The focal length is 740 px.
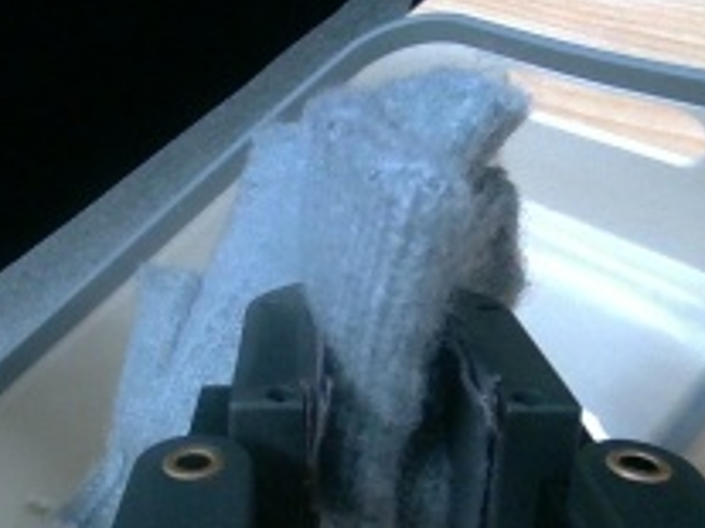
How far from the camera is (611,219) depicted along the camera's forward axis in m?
0.311

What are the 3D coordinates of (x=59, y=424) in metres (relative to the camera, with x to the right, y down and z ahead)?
(-0.113, 0.062, 0.275)

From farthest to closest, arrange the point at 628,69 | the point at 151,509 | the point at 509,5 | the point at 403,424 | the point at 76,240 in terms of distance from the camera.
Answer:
the point at 76,240 → the point at 509,5 → the point at 628,69 → the point at 403,424 → the point at 151,509

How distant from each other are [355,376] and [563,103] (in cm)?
22.5

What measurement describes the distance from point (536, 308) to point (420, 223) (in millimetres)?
225

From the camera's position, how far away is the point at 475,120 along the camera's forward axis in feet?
0.343

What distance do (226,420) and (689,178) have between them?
9.18 inches

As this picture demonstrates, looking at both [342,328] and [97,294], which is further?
[97,294]

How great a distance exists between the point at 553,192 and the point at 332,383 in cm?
25.5

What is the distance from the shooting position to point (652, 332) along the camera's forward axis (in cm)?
28.4

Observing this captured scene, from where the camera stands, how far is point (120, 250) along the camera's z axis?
0.911 feet

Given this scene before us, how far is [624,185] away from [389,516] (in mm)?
236

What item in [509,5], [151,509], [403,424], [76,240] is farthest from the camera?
[76,240]

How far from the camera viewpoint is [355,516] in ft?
0.286

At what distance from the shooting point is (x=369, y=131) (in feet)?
0.355

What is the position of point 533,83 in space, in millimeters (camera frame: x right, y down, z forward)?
(68, -68, 293)

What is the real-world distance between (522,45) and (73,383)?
211mm

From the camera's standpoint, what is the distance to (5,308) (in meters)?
1.371

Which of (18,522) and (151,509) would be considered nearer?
(151,509)

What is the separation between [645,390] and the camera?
26.8 cm

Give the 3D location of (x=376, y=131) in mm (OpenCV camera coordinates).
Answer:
(3, -19, 108)

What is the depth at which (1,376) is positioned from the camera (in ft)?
0.844

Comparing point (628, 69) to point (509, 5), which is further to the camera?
point (509, 5)
